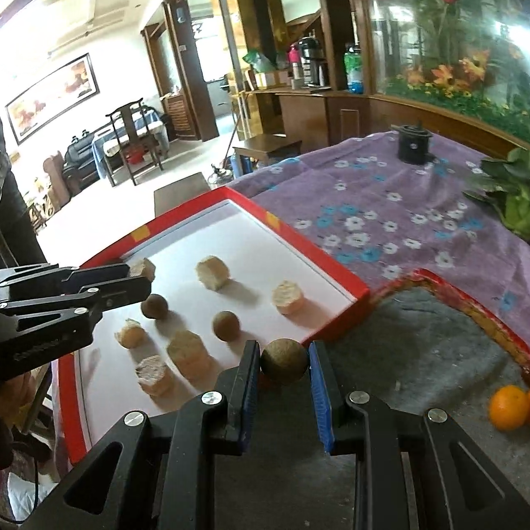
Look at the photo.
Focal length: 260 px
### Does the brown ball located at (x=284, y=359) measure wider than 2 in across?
no

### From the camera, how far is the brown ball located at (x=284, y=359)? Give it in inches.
4 in

